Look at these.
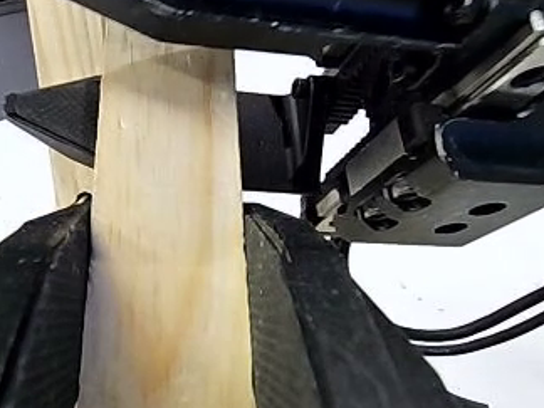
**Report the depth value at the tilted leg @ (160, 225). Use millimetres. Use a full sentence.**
In this image, the depth of the tilted leg @ (160, 225) is roughly 93 mm.

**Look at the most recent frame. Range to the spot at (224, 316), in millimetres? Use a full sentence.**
The distance between the lens and the spot at (224, 316) is 91 mm.

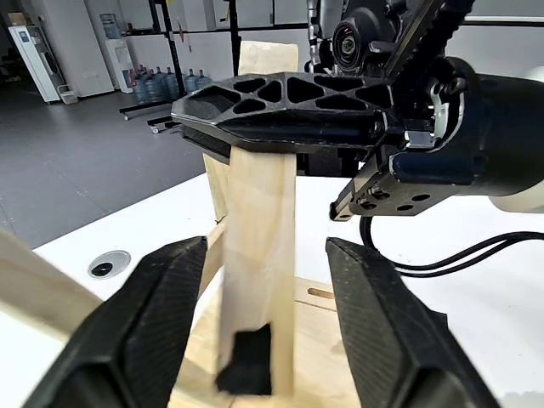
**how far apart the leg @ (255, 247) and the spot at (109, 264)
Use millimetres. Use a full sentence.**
The distance of the leg @ (255, 247) from the spot at (109, 264) is about 370 mm.

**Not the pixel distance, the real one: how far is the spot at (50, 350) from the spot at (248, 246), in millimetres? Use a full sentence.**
The real-world distance between the spot at (50, 350) and the spot at (248, 246) is approximately 329 mm.

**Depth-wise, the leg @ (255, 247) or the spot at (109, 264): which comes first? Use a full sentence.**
Out of the leg @ (255, 247) and the spot at (109, 264), closest to the camera is the leg @ (255, 247).

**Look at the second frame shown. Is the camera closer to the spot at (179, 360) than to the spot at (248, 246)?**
Yes.

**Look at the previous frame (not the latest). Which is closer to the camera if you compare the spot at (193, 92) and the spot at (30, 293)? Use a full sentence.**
Between the spot at (193, 92) and the spot at (30, 293), the one more in the foreground is the spot at (30, 293).

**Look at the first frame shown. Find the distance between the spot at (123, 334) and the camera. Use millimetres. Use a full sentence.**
Relative to the camera, the spot at (123, 334) sits at a depth of 86 mm.

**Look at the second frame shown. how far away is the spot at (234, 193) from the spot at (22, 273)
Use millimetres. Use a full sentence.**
A straight line from the spot at (22, 273) to the spot at (234, 193) would be 77 mm long.

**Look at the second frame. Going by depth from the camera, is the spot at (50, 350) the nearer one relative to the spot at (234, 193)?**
No.

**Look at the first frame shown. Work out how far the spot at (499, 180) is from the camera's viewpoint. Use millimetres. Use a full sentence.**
The z-distance from the camera to the spot at (499, 180) is 100 mm.

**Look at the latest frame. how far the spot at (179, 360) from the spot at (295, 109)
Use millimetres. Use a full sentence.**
Between the spot at (179, 360) and the spot at (295, 109), the distance is 92 mm.

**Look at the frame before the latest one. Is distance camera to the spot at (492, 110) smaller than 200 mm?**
Yes.

